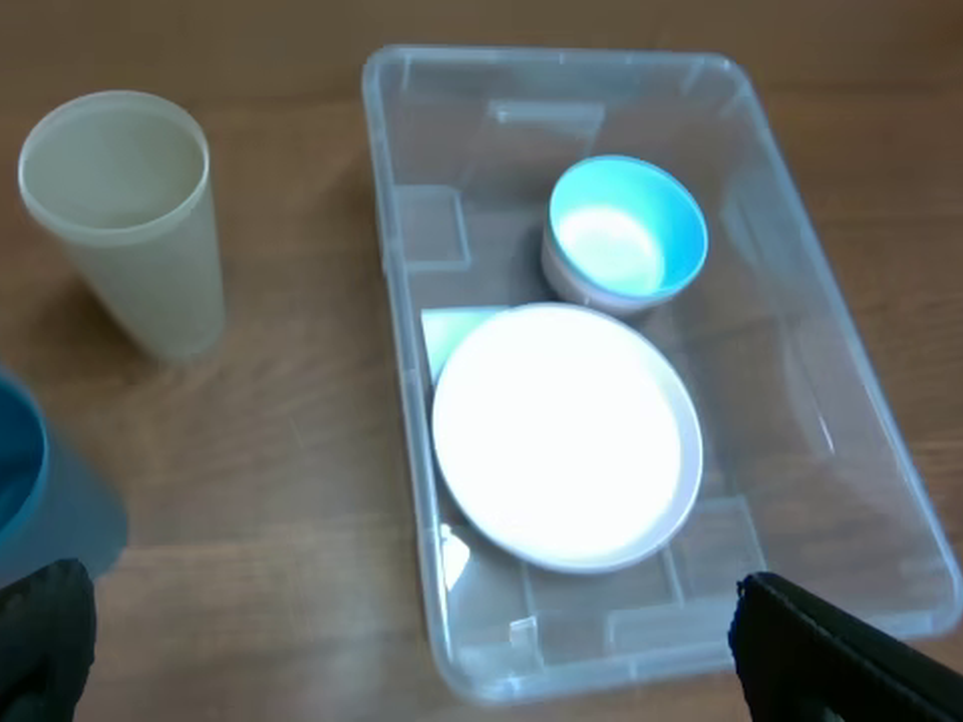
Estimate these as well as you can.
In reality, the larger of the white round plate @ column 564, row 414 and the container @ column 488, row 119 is the container.
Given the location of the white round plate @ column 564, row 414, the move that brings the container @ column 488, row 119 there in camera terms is 52 mm to the right, 213 mm down and 15 mm back.
